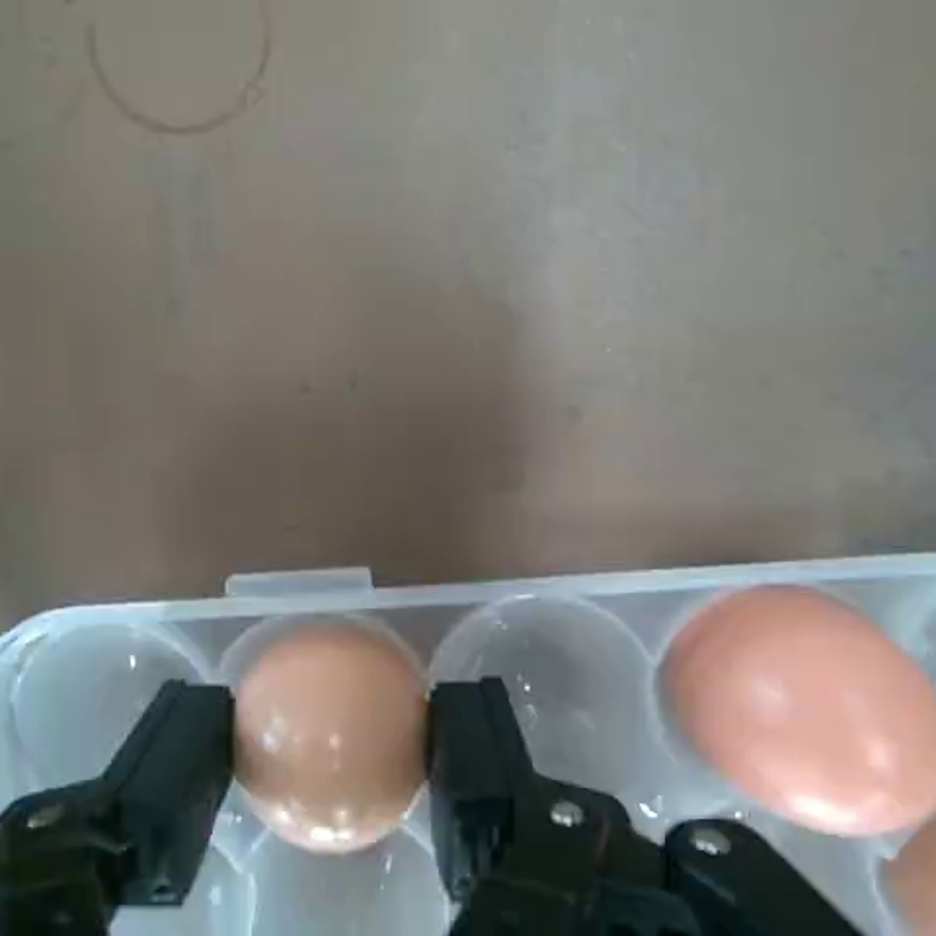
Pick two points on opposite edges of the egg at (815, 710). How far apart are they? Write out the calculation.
Real span ≈ 3.9 cm
Edge pixels: (744, 791), (884, 635)
Span in pixels = √((884 − 744)² + (791 − 635)²) = 210 px
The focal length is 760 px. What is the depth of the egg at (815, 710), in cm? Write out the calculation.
Depth = focal length × real span / span in pixels = 760 × 3.9 / 210 = 14.1 cm
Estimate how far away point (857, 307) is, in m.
0.166
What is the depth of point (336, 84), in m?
0.168
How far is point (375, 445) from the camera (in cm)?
18.1
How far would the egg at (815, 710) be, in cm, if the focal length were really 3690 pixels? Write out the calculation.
Depth = focal length × real span / span in pixels = 3690 × 3.9 / 210 = 68.5 cm
